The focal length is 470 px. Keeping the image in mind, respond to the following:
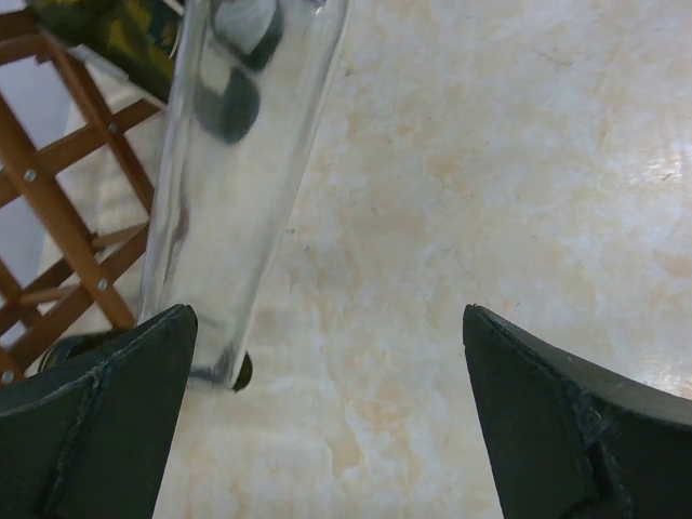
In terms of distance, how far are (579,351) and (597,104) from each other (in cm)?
16.9

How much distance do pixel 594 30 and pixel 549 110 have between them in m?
0.06

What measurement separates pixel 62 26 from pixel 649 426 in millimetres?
389

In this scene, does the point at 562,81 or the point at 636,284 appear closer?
the point at 636,284

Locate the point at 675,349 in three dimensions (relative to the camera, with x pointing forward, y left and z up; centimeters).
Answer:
(28.1, -19.3, -5.3)

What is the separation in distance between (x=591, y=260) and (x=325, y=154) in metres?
0.23

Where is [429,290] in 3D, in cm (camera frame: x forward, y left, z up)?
(35.3, -6.2, -2.3)

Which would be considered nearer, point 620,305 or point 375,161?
point 620,305

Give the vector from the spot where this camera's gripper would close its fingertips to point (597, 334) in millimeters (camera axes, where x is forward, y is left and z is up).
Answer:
(151, -164, -28)

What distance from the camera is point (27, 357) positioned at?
13.38 inches

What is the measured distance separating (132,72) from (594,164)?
13.59 inches

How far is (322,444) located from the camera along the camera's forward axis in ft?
1.20

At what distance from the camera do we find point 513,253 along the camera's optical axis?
1.089 feet

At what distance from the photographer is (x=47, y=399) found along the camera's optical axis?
0.07 metres

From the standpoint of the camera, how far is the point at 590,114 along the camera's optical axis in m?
0.33

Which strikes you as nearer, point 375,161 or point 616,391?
point 616,391

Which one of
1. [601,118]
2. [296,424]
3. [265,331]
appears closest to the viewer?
[601,118]

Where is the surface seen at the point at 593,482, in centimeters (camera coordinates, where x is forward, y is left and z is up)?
(7.9, -4.1, -3.7)

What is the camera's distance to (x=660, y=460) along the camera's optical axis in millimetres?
64

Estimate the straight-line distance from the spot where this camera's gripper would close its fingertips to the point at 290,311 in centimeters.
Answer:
26.0

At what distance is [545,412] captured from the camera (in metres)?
0.10

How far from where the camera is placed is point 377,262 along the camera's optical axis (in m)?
0.38

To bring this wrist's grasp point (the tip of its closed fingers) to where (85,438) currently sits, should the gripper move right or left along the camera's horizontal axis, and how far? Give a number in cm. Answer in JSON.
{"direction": "left", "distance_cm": 4.0}

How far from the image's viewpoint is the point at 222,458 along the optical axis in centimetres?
40.6

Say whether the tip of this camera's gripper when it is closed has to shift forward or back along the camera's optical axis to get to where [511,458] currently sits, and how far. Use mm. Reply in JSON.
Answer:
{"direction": "back", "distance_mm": 37}

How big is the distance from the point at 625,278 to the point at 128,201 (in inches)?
19.53

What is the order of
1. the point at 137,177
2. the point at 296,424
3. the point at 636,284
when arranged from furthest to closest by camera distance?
the point at 137,177
the point at 296,424
the point at 636,284
